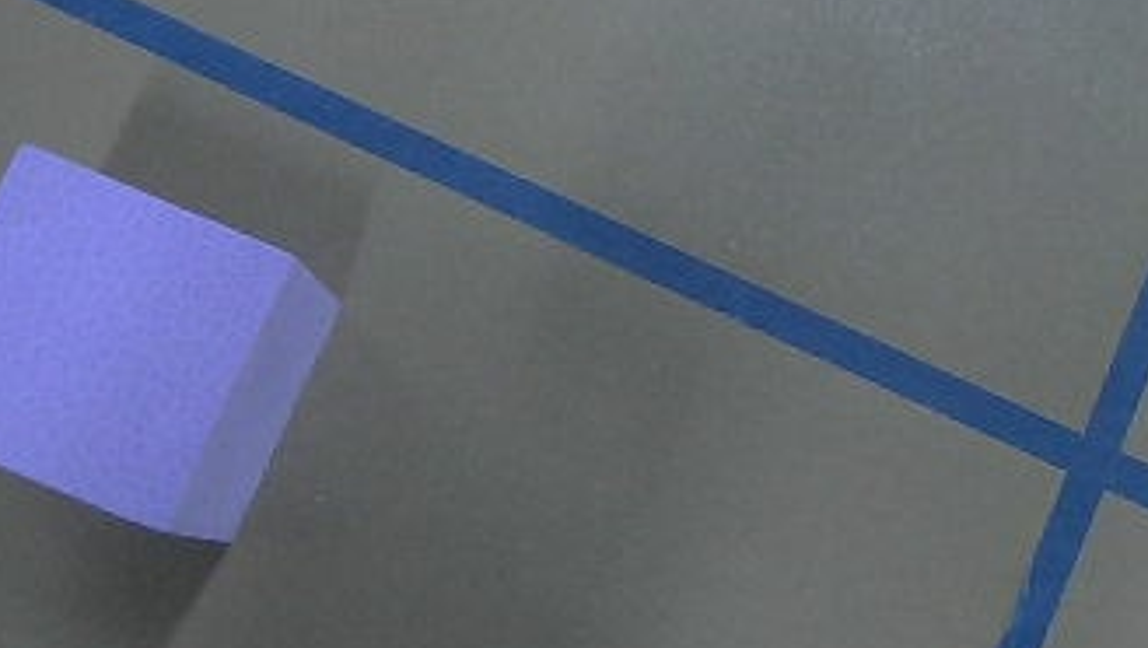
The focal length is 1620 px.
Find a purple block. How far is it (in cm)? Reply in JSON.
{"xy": [120, 348], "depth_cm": 32.2}
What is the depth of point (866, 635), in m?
0.384
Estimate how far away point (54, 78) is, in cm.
39.0
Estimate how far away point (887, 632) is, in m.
0.385
